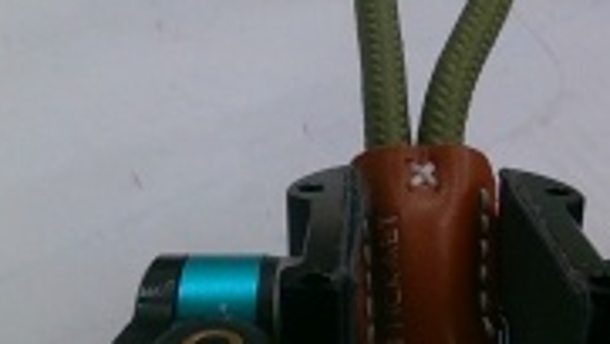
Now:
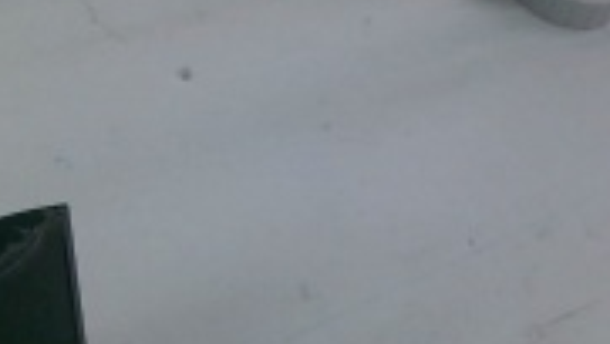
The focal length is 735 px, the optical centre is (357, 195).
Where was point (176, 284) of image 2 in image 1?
[2, 179]
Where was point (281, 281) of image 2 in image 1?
[112, 171]
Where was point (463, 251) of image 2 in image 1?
[297, 137]
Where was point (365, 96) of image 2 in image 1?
out of view
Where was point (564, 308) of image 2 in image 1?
hidden
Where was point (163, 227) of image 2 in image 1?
out of view
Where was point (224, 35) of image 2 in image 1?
out of view
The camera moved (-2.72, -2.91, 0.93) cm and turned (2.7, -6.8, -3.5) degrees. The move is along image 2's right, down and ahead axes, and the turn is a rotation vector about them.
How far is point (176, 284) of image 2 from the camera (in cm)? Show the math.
Match in image 1: (2, 179)
Lens distortion: small
With the camera's turn undone = (2, 179) rotated by (-2.7, 6.8, 3.5) degrees = (105, 196)
Parallax in y = 196 − 284 = -88 px
Pixels from centre = 196 − 195 = 1 px
Depth = (focal length × move down − pixels from centre × move ahead) ÷ parallax = (735 × (-2.91) − 1 × 0.93) ÷ (-88) = (-2138.85 − 0.93) ÷ (-88) = -2139.78 ÷ (-88) = 24.3 cm
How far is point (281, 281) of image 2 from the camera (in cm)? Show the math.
Match in image 1: (112, 171)
Lens distortion: small
With the camera's turn undone = (112, 171) rotated by (-2.7, 6.8, 3.5) degrees = (207, 194)
Parallax in y = 194 − 281 = -87 px
Pixels from centre = 194 − 195 = -1 px
Depth = (focal length × move down − pixels from centre × move ahead) ÷ parallax = (735 × (-2.91) − (-1) × 0.93) ÷ (-87) = (-2138.85 − (-0.93)) ÷ (-87) = -2137.92 ÷ (-87) = 24.6 cm
